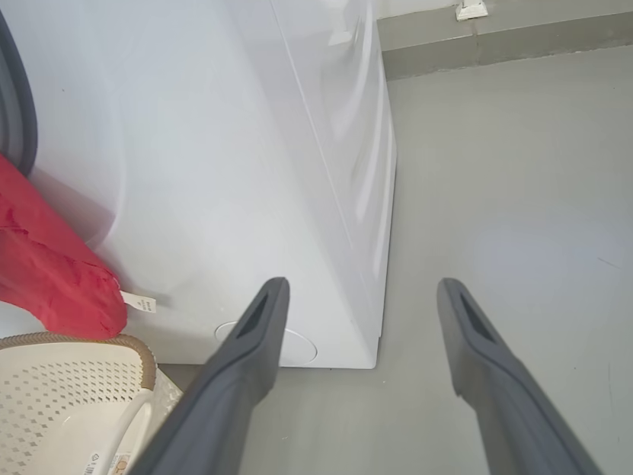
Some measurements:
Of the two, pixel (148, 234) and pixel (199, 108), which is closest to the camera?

Pixel (199, 108) is nearer.

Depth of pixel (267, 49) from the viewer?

Roughly 17.9 centimeters.

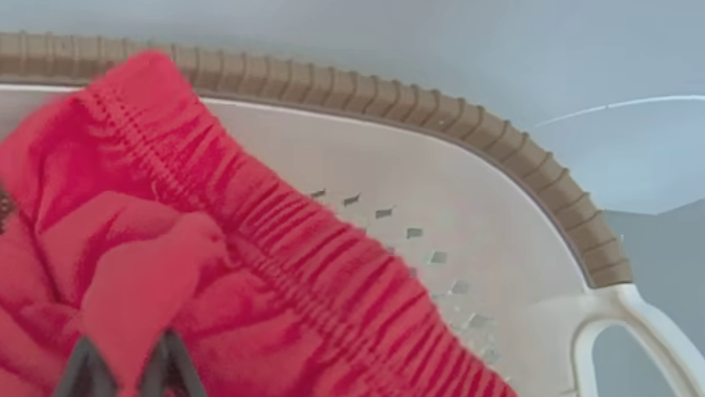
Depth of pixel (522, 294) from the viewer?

Roughly 17.5 centimeters.

